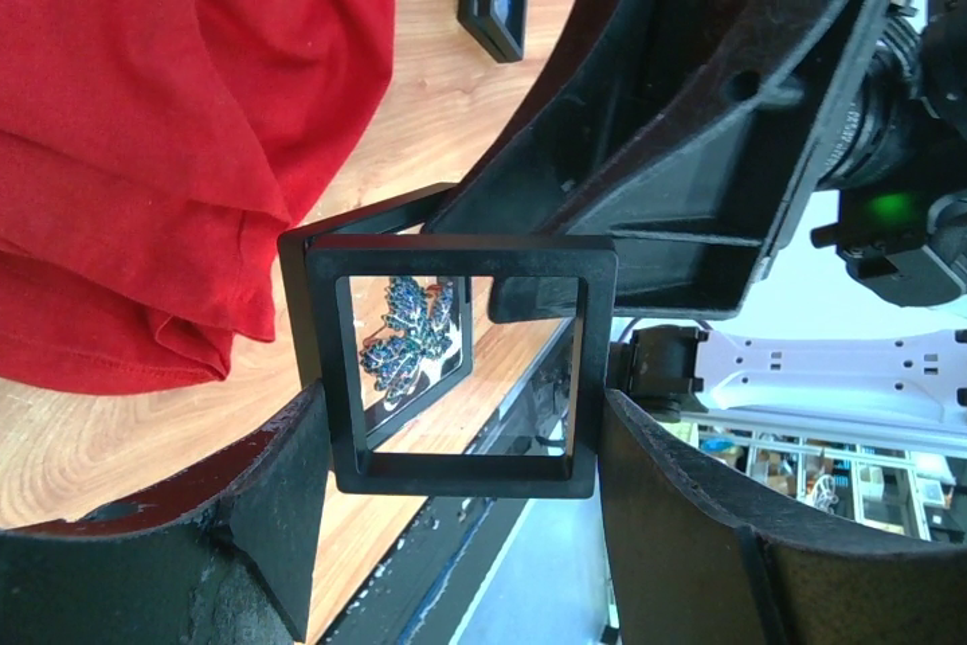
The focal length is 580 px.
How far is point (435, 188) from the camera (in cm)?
17.8
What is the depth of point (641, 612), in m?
0.104
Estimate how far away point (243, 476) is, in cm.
8.6
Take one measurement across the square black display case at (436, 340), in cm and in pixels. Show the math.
True size ~ 7.9 cm
Endpoints: (292, 337), (607, 344)
Size in the image = sqrt((607 - 292)**2 + (344 - 337)**2) = 315 px
